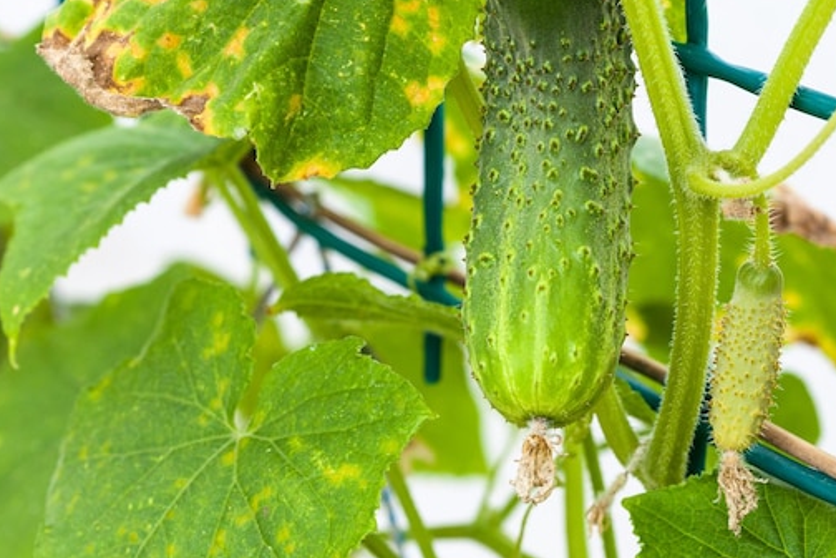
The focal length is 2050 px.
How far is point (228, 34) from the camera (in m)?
0.401
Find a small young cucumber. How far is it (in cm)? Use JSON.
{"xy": [553, 175], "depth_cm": 39.2}
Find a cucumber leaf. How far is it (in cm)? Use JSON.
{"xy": [798, 261], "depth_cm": 54.3}
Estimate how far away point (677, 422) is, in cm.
41.0
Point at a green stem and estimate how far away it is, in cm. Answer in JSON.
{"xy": [685, 341], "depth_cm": 40.0}
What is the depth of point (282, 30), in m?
0.398
